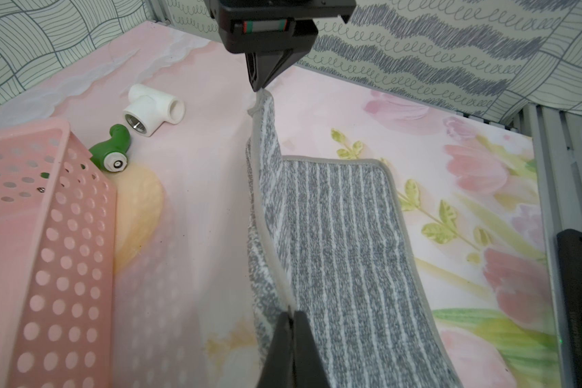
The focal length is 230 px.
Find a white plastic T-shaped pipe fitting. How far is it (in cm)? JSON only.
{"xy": [153, 108], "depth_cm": 28.6}
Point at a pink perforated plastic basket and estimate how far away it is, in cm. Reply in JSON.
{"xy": [69, 264], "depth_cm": 16.4}
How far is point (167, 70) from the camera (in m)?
0.38
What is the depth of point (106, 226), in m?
0.22
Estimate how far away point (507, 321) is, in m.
0.19
